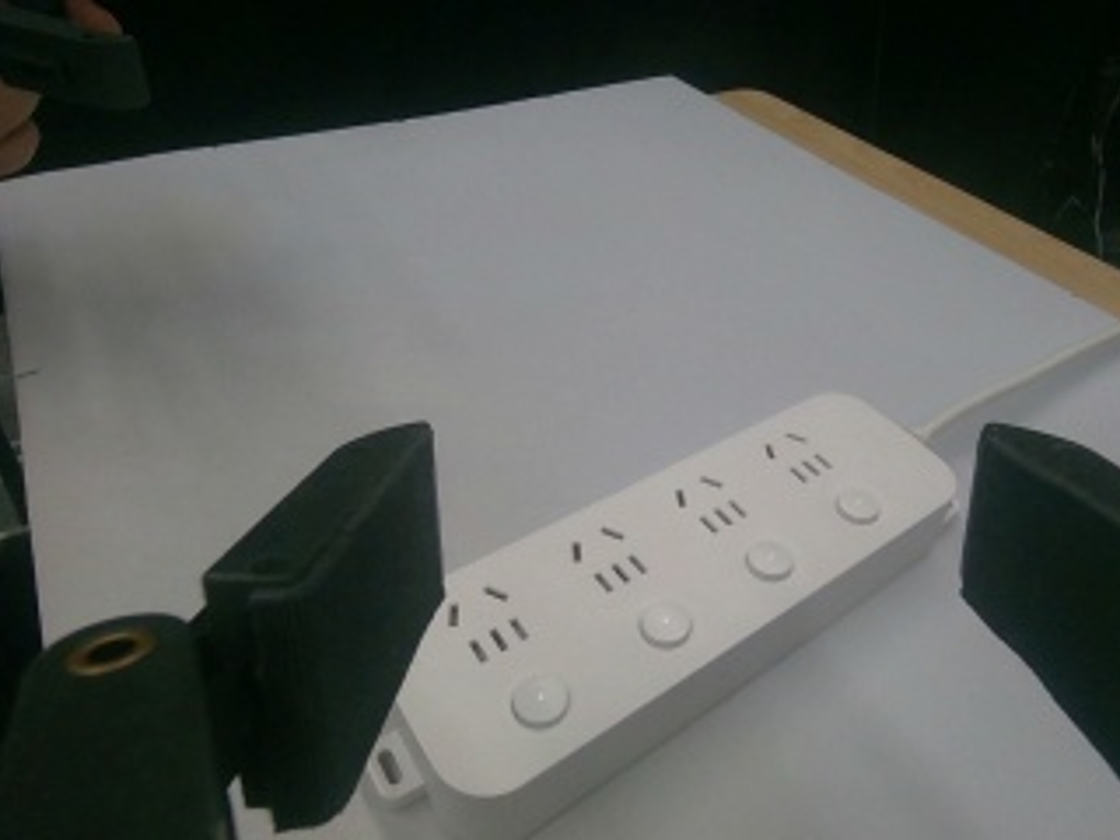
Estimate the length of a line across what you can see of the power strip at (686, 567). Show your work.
Real size: about 21.6 cm
Opposite edges: (368, 788), (891, 425)
Size in pixels = sqrt((891 - 368)^2 + (788 - 425)^2) = 637 px
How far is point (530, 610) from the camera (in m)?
0.22
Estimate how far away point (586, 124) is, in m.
0.59
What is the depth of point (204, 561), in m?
0.26
